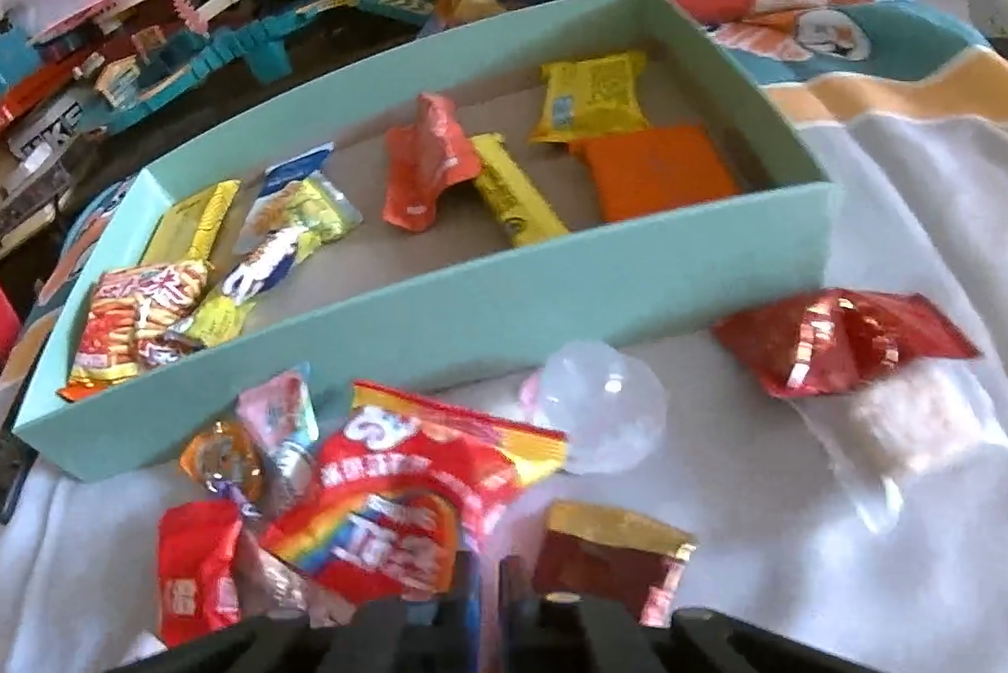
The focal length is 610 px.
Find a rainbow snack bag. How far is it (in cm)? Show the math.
Location: (419, 480)
Opposite edges: (350, 600), (467, 409)
Size in pixels = √((467 - 350)² + (600 - 409)²) = 224 px
Real size ≈ 7.4 cm
Distance from the camera = focal length · real size / size in pixels = 610 · 7.4 / 224 = 20.2 cm
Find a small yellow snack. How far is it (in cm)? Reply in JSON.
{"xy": [587, 96], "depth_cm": 28.7}
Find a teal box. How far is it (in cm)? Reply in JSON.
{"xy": [456, 310], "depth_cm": 20.2}
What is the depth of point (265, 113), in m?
0.352
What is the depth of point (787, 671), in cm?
6.9
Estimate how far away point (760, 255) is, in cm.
18.6
